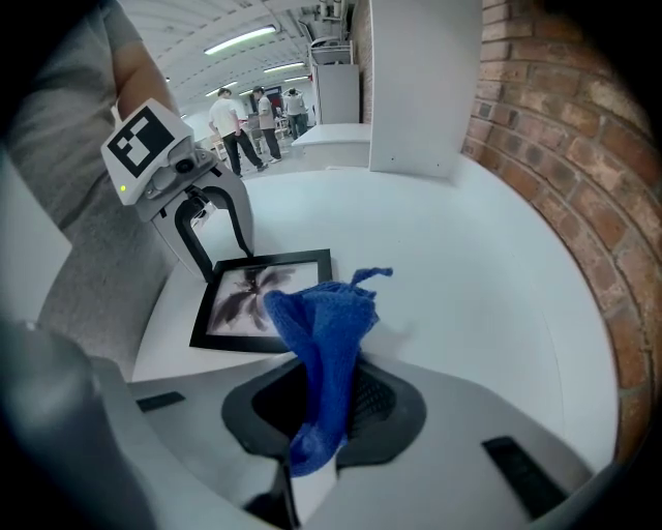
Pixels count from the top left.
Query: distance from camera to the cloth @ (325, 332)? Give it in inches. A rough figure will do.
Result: 3 in
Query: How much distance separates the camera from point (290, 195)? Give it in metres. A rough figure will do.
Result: 0.30 m
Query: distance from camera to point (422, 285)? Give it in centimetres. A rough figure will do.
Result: 16 cm
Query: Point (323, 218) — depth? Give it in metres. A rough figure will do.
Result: 0.24 m
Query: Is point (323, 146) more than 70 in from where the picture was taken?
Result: nope
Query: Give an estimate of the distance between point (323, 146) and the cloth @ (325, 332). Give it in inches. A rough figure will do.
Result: 39 in
